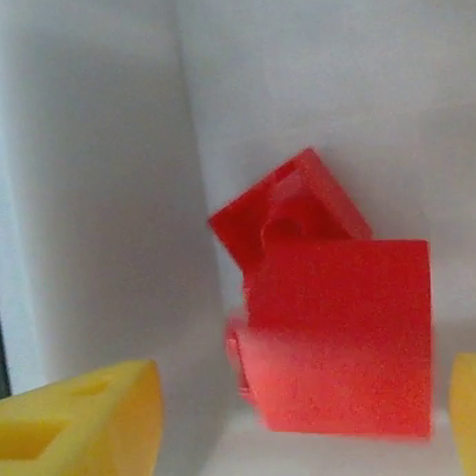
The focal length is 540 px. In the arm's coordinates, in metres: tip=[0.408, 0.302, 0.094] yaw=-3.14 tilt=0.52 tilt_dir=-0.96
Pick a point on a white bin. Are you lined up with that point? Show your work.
White bin: pixel (64, 192)
Going straight down, the gripper lands at: (379, 291)
Offset right in the picture ≈ -0.054 m
Offset up in the picture ≈ 0.033 m
Picture right, in the arm's axes = (cos(yaw), sin(yaw)) = (cos(-3.14), sin(-3.14)) = (-1.000, -0.002)
Picture up, in the arm's axes = (-sin(yaw), cos(yaw)) = (0.002, -1.000)
Move = offset right * picture right + offset up * picture up = -0.054 * (-1.000, -0.002) + 0.033 * (0.002, -1.000) = (0.054, -0.033) m
Goal = tip + move = (0.408, 0.302) + (0.054, -0.033) = (0.462, 0.269) m
Distance to move = sqrt(0.054^2 + (-0.033)^2) = 0.063 m
Lined up (within 0.02 m)? 0.063 >= 0.02, so no
